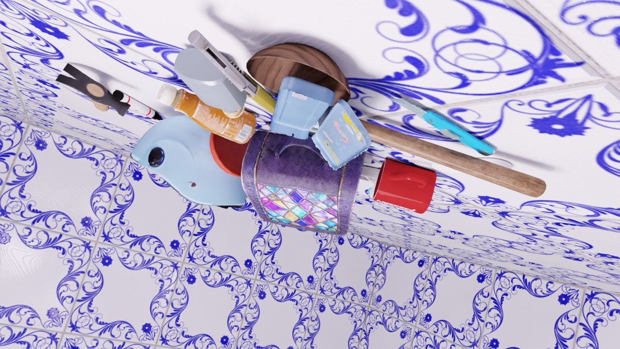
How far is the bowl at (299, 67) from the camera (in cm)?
49.2
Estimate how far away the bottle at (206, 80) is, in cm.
63.0
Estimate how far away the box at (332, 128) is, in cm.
56.6
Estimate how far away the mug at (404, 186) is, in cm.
82.1
